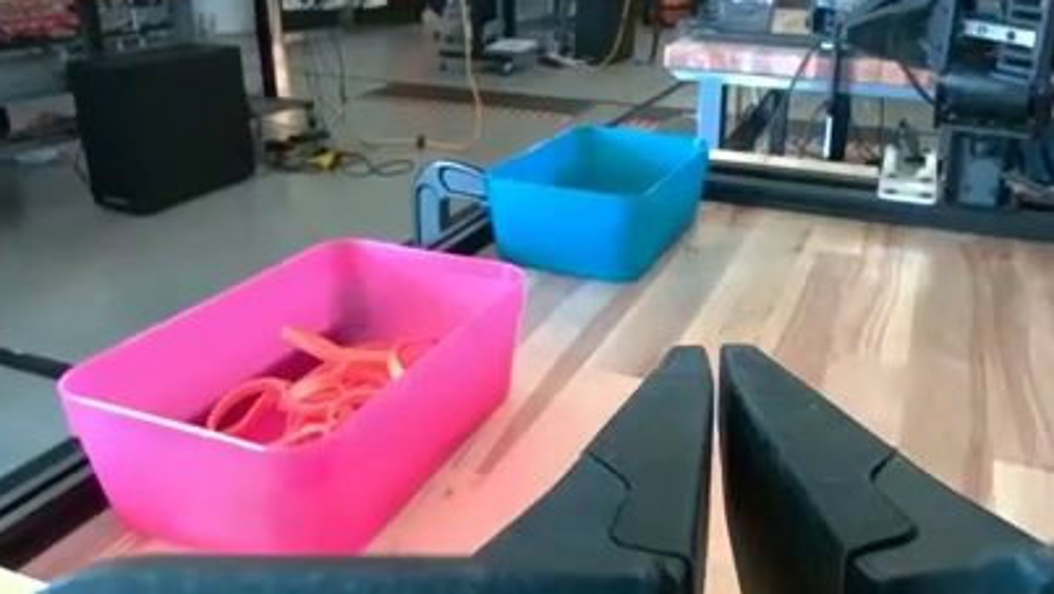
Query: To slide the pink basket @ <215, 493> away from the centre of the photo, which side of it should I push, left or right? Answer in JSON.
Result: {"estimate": "right"}
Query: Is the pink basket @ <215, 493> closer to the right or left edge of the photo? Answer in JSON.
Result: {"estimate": "left"}
